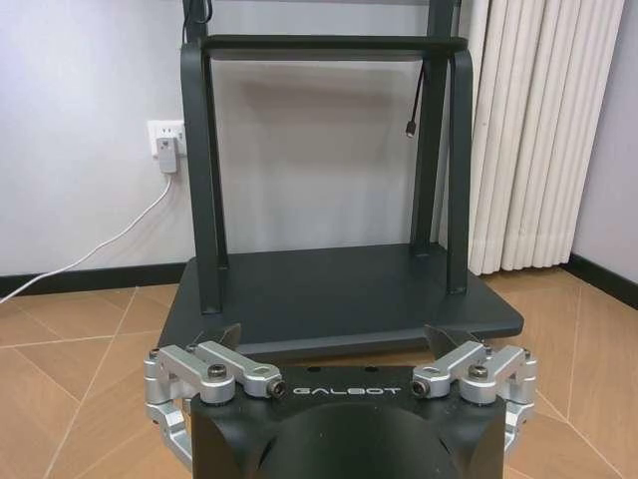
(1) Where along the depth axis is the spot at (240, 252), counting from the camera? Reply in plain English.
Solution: From the lens, the spot at (240, 252) is about 1100 millimetres away.
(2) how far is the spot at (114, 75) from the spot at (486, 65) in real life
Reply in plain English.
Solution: As the crow flies, the spot at (486, 65) to the spot at (114, 75) is 856 millimetres.
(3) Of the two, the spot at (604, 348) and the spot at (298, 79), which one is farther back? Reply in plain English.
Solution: Of the spot at (604, 348) and the spot at (298, 79), the one with the larger depth is the spot at (298, 79).
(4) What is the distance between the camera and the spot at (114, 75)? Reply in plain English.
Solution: As far as I can tell, the spot at (114, 75) is 884 millimetres from the camera.
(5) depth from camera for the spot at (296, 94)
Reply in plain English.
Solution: The estimated depth of the spot at (296, 94) from the camera is 972 millimetres.
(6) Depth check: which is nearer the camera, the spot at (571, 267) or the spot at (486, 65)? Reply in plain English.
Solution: For the spot at (571, 267) versus the spot at (486, 65), closer to the camera is the spot at (486, 65).
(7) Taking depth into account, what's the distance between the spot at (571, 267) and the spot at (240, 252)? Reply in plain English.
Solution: The distance of the spot at (571, 267) from the spot at (240, 252) is about 963 millimetres.
